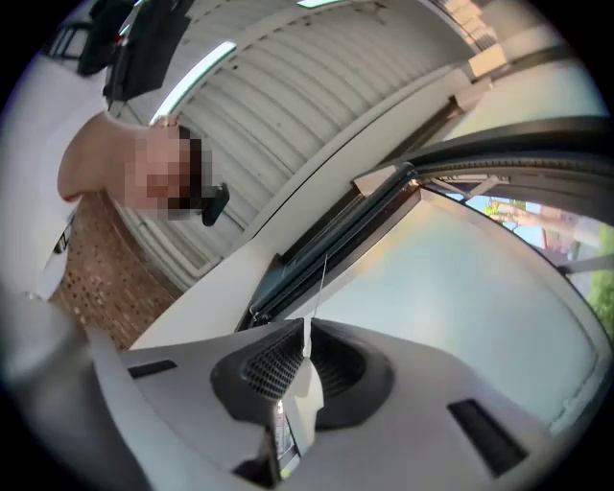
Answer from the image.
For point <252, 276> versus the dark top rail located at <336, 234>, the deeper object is point <252, 276>.
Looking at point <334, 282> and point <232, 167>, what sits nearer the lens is point <334, 282>.
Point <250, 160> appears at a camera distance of 1291 millimetres.
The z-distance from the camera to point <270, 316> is 554 millimetres.
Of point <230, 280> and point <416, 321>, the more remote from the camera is point <230, 280>.
